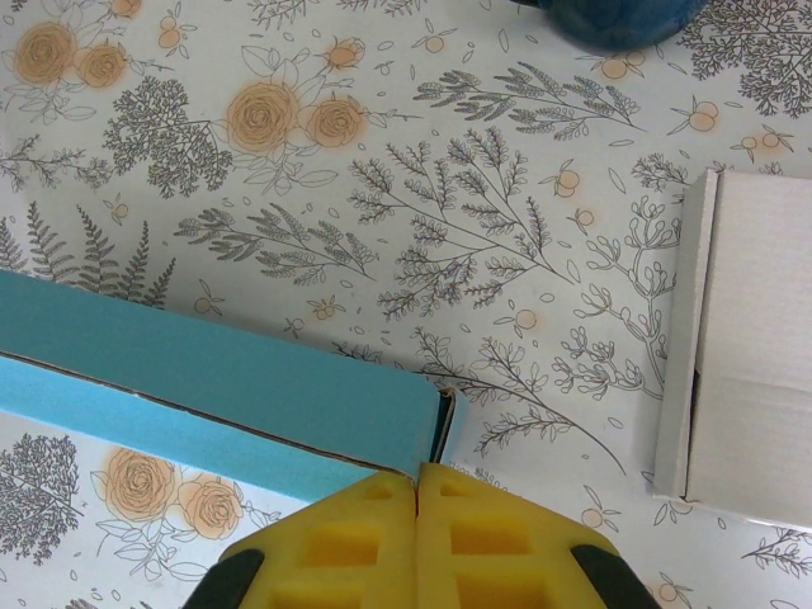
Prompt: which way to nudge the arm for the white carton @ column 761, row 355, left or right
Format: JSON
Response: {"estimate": "right"}

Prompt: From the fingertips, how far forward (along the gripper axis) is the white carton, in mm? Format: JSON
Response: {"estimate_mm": 86}

